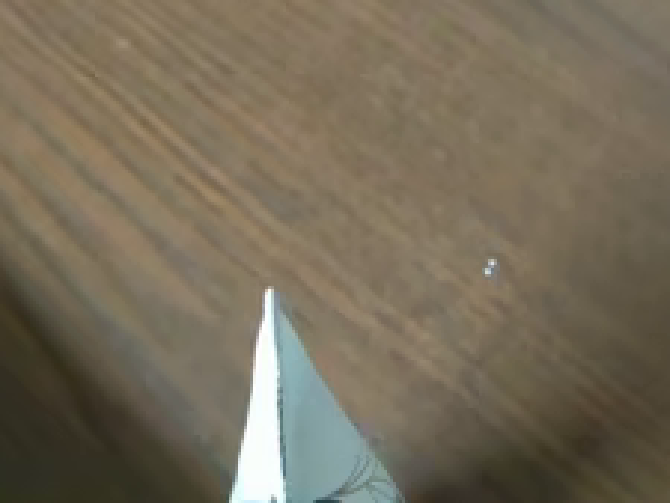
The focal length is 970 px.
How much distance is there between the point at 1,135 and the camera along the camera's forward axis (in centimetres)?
32.7

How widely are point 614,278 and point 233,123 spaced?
13.2 cm

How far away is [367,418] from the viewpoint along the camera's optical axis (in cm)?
28.9

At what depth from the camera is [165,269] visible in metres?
0.31

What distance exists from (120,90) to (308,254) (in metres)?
0.09

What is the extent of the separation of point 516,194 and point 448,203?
0.071 feet

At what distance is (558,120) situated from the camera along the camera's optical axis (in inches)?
12.43

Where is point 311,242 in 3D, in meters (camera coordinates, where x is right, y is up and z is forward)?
(-0.008, 0.003, 0.308)

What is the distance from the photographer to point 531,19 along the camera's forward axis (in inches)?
12.88

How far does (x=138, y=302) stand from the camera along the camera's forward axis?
306 mm

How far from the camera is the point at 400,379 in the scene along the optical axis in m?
0.29

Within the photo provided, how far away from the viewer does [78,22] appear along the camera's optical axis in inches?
13.33

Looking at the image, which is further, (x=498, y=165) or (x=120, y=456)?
(x=498, y=165)

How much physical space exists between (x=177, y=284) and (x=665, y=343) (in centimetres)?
15.0

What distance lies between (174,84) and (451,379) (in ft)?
0.45

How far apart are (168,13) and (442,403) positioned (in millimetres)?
164

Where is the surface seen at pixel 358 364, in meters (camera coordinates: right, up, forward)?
(0.007, -0.034, 0.295)

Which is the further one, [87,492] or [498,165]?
[498,165]

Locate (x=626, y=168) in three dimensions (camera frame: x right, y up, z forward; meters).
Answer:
(0.092, 0.026, 0.309)

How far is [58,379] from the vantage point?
0.30 meters
